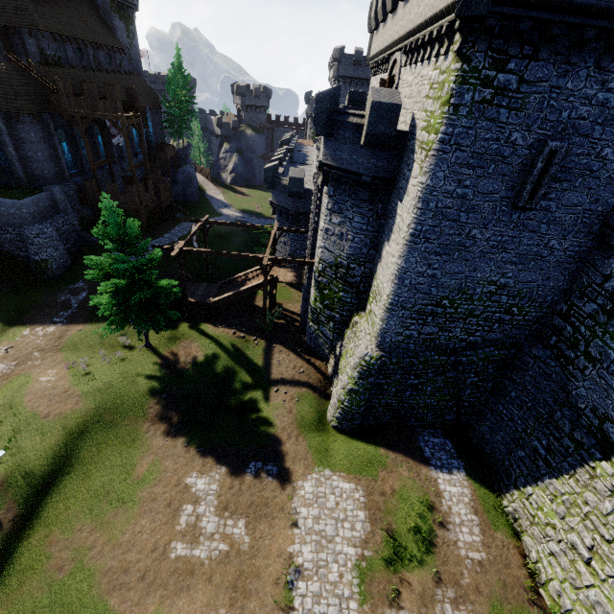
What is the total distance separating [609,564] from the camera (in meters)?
11.1

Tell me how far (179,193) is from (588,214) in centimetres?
5176

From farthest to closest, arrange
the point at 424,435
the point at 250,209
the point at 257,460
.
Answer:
the point at 250,209 > the point at 424,435 > the point at 257,460

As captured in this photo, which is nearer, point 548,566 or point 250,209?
point 548,566

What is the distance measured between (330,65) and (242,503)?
73.0 m

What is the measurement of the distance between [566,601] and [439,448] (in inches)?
280

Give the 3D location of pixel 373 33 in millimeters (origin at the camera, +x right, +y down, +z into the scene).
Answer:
(5277, -21677, 24297)

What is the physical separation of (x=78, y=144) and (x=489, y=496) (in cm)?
4444

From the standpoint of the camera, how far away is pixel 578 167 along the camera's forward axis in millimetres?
11547

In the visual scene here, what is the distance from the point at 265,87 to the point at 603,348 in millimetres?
70794

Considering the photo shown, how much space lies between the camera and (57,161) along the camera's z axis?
29.1 metres

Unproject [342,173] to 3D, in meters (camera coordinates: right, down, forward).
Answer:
(1.89, -7.23, 16.59)

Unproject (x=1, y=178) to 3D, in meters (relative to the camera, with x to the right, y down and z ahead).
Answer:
(-28.13, -11.79, 28.27)

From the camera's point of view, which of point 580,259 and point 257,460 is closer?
point 580,259

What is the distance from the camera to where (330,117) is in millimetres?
15555

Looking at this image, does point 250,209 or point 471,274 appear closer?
point 471,274

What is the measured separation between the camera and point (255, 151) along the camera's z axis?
64062mm

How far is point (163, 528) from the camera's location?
14258mm

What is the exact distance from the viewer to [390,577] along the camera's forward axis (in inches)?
516

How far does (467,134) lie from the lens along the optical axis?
434 inches

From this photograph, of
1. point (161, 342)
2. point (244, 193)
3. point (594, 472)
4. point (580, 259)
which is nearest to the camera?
point (594, 472)

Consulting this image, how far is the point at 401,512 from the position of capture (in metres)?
15.1

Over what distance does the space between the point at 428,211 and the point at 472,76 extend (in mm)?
4472
